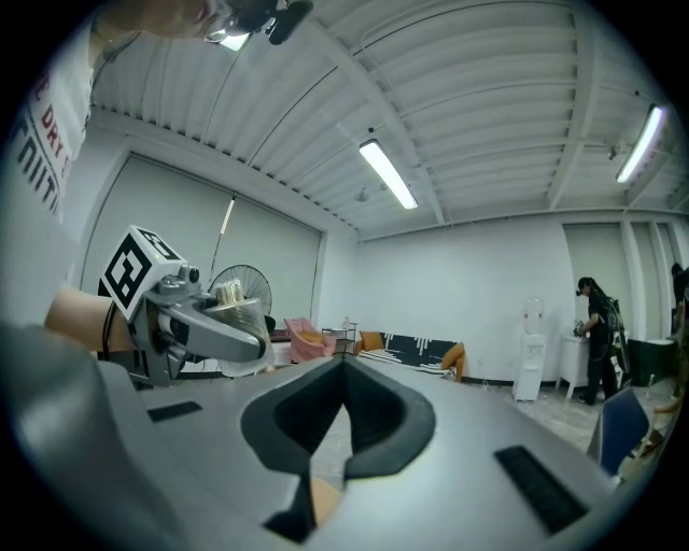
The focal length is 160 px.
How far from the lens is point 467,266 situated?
2.422m

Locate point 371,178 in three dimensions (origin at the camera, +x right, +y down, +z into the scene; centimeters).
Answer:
(35.4, -141.1, 211.4)

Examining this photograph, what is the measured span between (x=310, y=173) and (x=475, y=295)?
321.6cm

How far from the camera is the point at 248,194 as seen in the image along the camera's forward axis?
6.985 feet

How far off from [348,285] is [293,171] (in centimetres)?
243.6

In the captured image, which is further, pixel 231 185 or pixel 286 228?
pixel 286 228

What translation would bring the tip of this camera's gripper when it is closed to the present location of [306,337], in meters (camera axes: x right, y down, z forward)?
(-0.602, 0.859, 2.178)

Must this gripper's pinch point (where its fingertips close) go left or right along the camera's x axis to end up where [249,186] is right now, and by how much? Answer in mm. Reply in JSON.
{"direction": "left", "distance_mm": 1421}

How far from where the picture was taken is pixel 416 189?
7.261 feet

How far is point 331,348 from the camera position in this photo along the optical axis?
2.390 metres

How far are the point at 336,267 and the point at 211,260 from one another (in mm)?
2200

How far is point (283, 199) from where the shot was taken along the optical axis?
2.396 meters

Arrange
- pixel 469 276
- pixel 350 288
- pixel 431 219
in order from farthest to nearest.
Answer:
pixel 350 288
pixel 431 219
pixel 469 276

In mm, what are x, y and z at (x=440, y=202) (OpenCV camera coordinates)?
(1591, -1248, 2404)

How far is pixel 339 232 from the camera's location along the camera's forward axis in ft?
11.135

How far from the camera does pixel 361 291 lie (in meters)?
3.639

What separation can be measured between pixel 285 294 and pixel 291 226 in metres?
1.225

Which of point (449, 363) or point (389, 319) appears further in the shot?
point (389, 319)

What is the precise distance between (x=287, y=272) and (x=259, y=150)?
1.919m

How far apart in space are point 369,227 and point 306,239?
58.61 inches

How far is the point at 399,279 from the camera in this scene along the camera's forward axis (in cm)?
316.2

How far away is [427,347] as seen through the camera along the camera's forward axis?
248.8cm

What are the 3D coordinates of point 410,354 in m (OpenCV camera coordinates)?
(1.086, 1.350, 2.522)

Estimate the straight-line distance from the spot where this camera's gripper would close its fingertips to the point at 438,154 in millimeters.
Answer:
2335

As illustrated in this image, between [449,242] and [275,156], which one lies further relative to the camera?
[449,242]

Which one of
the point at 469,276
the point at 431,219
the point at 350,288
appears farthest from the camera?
the point at 350,288

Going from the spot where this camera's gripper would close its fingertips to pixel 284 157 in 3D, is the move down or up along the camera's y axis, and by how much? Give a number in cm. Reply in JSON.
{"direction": "up", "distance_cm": 164.0}
